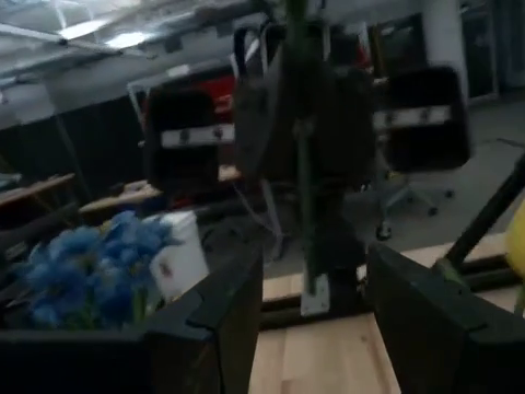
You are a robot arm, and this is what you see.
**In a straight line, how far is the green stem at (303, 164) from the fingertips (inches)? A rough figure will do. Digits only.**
4

